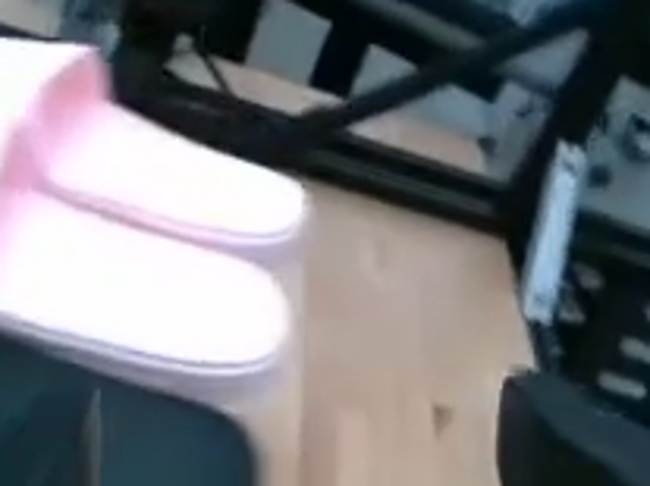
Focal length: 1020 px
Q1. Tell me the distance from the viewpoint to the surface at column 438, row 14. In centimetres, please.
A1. Approx. 111.1 centimetres.

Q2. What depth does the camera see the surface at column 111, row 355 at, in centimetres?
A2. Approx. 39.2 centimetres.

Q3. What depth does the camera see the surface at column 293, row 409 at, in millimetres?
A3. Approx. 663 millimetres.

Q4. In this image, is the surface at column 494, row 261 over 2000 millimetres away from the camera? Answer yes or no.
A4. No.

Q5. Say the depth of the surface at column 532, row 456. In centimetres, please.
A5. Approx. 10.0 centimetres.

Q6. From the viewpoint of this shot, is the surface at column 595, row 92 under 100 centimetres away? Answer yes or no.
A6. Yes.

